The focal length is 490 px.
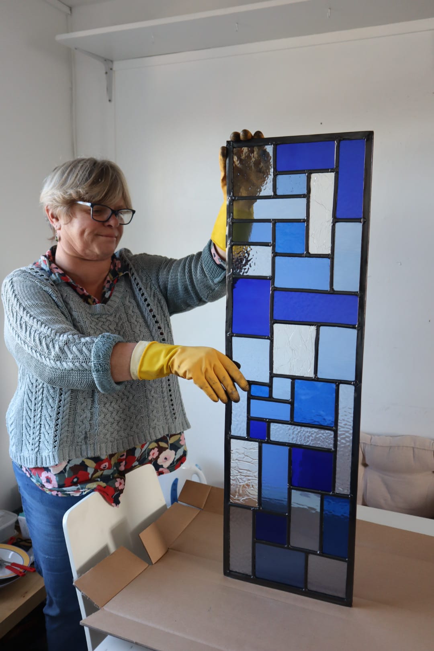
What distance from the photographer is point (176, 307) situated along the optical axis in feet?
4.40

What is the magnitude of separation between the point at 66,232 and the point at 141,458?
0.58 m

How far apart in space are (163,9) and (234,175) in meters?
1.59

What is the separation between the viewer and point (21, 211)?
2.08 metres

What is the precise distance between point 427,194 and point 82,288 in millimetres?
1375

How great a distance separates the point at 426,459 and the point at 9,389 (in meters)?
1.73

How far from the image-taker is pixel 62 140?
232 cm

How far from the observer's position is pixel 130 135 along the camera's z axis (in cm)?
232

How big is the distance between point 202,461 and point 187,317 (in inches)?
27.6

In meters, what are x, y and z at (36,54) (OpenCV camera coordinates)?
(-0.77, -1.16, 2.12)

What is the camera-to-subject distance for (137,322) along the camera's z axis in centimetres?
123

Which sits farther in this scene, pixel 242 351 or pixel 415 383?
pixel 415 383

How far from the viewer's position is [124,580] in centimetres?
95

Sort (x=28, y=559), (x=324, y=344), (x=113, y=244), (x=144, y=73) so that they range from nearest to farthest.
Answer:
1. (x=324, y=344)
2. (x=113, y=244)
3. (x=28, y=559)
4. (x=144, y=73)

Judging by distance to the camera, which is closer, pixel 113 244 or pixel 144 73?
pixel 113 244

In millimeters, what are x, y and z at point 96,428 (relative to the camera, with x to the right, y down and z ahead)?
(-272, 232, 1115)

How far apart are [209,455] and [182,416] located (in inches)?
45.1

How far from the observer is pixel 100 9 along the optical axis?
7.29 feet

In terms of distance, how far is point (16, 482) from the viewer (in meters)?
2.16

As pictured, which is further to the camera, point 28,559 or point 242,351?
point 28,559

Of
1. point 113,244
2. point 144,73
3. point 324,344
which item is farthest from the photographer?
point 144,73

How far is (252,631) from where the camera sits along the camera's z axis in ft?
2.72

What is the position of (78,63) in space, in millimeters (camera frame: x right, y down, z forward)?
(-654, -1243, 2342)
